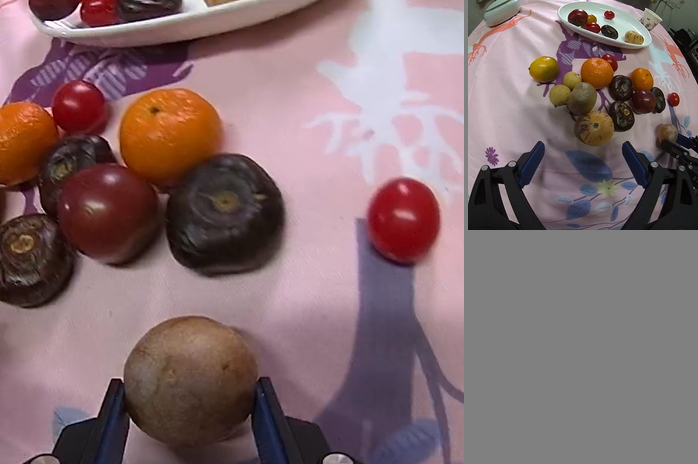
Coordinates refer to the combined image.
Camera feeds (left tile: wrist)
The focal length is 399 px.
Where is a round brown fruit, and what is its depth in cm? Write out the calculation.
Position in the image: (192, 378)
Endpoints: (125, 387), (258, 376)
Size in pixels = √((258 - 125)² + (387 - 376)²) = 133 px
Real size ≈ 3.8 cm
Distance = focal length × real size / size in pixels = 399 × 3.8 / 133 = 11.4 cm
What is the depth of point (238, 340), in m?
0.114
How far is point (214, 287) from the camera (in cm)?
15.4
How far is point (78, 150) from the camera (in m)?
0.173
